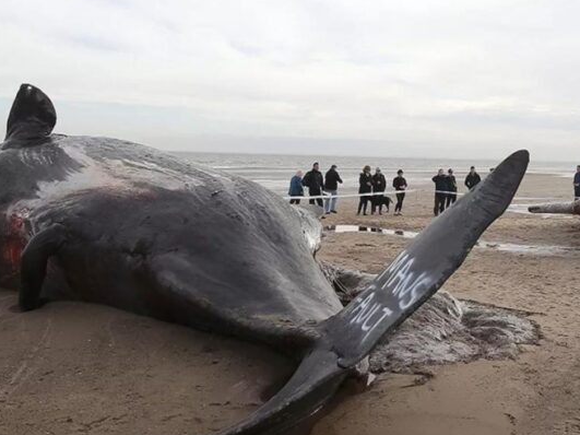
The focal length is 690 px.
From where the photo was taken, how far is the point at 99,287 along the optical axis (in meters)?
5.30

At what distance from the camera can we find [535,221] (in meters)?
17.2

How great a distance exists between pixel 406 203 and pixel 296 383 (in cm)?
2306

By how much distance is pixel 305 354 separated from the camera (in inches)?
152

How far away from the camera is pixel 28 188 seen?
20.1ft

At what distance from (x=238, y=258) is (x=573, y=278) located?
582 cm

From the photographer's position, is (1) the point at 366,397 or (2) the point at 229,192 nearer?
(1) the point at 366,397

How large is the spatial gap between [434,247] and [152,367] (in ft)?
6.67

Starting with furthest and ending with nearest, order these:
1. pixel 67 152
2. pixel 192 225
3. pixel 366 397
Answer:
1. pixel 67 152
2. pixel 192 225
3. pixel 366 397

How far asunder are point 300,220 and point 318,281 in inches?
51.4

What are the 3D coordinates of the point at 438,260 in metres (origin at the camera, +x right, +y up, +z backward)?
(0.75, -0.22, -3.50)

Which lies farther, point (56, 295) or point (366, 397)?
point (56, 295)

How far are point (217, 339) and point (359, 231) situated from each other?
10.6 m

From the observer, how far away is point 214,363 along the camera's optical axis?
14.5 ft

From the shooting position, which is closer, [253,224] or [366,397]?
[366,397]

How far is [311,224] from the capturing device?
6910mm

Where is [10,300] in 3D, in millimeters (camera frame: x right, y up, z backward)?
(-2401, -710, -5954)

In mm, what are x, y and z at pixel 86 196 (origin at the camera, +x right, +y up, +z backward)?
(-1634, 169, -5596)

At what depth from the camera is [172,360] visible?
453 centimetres

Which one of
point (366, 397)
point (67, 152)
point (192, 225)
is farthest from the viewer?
point (67, 152)

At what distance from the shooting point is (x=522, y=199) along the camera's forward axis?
2969 cm

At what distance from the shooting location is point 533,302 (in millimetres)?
7161

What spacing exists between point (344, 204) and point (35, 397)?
2075cm
